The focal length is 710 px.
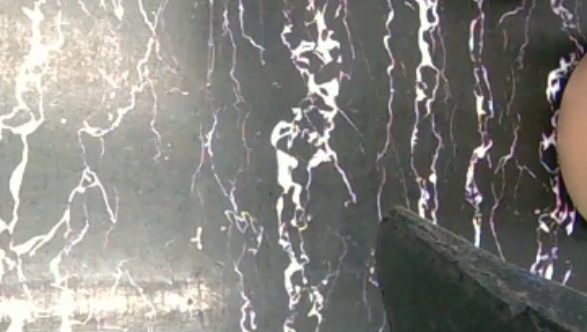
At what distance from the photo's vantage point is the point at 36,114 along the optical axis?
0.425 m

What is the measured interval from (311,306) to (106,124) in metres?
0.211

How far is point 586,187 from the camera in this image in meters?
0.663

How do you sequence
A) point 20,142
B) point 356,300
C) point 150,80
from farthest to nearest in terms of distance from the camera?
1. point 356,300
2. point 150,80
3. point 20,142

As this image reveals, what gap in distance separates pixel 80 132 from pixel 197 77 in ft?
0.303

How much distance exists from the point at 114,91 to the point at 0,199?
0.332 feet

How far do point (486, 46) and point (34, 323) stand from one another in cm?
43.3

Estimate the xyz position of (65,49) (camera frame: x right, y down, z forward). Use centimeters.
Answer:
(-14.6, -7.5, 43.3)

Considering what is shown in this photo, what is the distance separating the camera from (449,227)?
2.020 feet

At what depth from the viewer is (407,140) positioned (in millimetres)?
589

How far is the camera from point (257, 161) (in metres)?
0.513

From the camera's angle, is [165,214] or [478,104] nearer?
[165,214]

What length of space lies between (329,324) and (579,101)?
11.77 inches

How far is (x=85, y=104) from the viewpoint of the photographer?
44.2 centimetres

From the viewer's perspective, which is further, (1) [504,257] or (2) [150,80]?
(1) [504,257]

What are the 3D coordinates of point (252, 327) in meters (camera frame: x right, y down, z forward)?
(-0.031, 0.116, 0.517)

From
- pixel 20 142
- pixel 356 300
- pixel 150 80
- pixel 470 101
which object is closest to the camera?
pixel 20 142

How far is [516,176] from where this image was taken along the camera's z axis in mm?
655

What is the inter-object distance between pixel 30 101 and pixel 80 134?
0.039 metres

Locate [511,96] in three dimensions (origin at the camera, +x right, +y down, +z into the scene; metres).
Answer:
(0.186, -0.061, 0.649)

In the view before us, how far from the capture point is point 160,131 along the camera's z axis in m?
0.471

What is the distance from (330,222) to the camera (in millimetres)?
550
